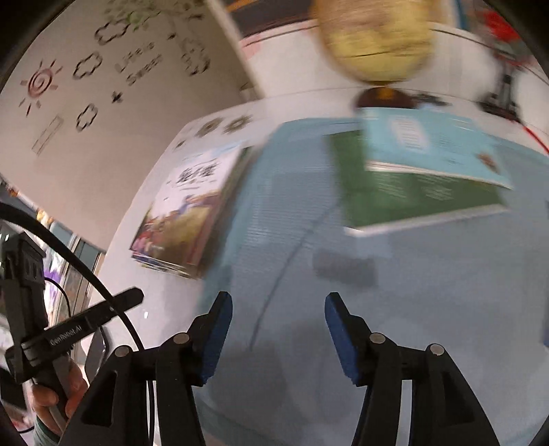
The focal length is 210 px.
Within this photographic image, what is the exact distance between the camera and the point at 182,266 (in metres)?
0.248

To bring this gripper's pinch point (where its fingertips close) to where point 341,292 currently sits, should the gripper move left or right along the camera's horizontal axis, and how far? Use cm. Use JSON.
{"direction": "right", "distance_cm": 5.9}

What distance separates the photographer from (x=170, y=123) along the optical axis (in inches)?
49.72

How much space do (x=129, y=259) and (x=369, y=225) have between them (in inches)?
16.94

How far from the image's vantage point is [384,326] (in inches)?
6.23

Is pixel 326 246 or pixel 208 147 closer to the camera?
pixel 326 246

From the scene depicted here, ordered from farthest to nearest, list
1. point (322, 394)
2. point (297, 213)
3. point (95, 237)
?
point (95, 237) → point (297, 213) → point (322, 394)

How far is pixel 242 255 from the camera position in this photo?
244 mm

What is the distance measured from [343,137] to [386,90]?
168 mm

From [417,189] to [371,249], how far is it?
9.2 centimetres

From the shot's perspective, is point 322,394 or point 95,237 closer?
point 322,394

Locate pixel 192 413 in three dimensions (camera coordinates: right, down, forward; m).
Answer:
(-0.024, 0.047, 0.041)

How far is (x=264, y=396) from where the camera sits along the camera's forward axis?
162 mm

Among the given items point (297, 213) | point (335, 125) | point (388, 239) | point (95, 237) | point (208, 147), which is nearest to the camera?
point (388, 239)

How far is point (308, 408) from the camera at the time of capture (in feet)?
0.477

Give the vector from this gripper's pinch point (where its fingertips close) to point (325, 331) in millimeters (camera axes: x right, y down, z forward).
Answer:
(42, 43, 46)

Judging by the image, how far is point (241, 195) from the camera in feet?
0.965

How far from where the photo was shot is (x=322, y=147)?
28.5 cm

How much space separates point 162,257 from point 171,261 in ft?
0.085

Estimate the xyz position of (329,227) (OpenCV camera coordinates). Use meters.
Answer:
(0.056, -0.017, 0.221)

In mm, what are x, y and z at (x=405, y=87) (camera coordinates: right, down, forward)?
(292, -358, 317)

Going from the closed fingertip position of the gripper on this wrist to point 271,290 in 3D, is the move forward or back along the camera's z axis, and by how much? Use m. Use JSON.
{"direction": "forward", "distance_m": 0.082}

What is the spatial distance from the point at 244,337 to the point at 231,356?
0.086ft

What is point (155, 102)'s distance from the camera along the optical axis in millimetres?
1094

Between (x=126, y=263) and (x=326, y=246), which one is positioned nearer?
(x=326, y=246)

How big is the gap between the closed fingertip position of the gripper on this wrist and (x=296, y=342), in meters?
0.076

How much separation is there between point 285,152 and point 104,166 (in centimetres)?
126.7
